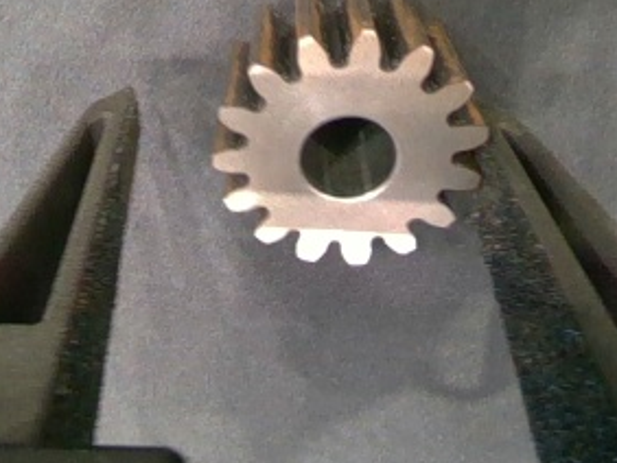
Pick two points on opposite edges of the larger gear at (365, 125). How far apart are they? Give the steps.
Actual span ≈ 4.0 cm
Edge pixels: (226, 99), (475, 147)
Apparent span = sqrt((475 - 226)^2 + (147 - 99)^2) = 254 px
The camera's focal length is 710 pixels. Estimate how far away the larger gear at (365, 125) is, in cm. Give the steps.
Distance = focal length * actual span / apparent span = 710 * 4.0 / 254 = 11.2 cm
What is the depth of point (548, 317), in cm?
8.7
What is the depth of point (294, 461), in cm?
19.0
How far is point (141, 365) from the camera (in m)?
0.174
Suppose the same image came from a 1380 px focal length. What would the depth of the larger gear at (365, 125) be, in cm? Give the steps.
Distance = focal length * actual span / apparent span = 1380 * 4.0 / 254 = 21.7 cm
